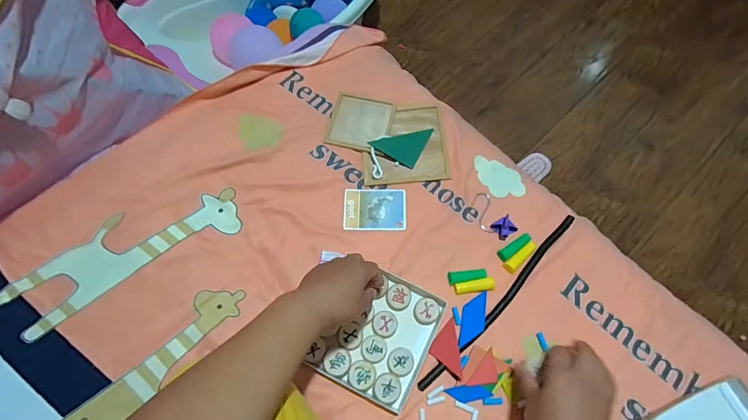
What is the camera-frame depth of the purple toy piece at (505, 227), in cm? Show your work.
Edges: (490, 228), (509, 216)
Real size parallel to the image plane ≈ 3.6 cm
Apparent size = √((509 − 490)² + (228 − 216)²) = 22 px
Focal length ≈ 380 px
Depth = focal length × real size / apparent size = 380 × 3.6 / 22 = 62.2 cm
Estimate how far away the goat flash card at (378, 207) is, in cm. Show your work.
Edges: (343, 209), (406, 210)
Real size parallel to the image plane ≈ 10.2 cm
Apparent size = √((406 − 343)² + (210 − 209)²) = 63 px
Depth = focal length × real size / apparent size = 380 × 10.2 / 63 = 61.5 cm
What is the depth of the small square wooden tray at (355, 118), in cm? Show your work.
Edges: (331, 115), (389, 128)
Real size parallel to the image plane ≈ 10.5 cm
Apparent size = √((389 − 331)² + (128 − 115)²) = 59 px
Depth = focal length × real size / apparent size = 380 × 10.5 / 59 = 67.6 cm
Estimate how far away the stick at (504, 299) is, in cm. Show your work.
Edges: (574, 218), (422, 391)
Real size parallel to the image plane ≈ 33.7 cm
Apparent size = √((574 − 422)² + (391 − 218)²) = 230 px
Depth = focal length × real size / apparent size = 380 × 33.7 / 230 = 55.7 cm
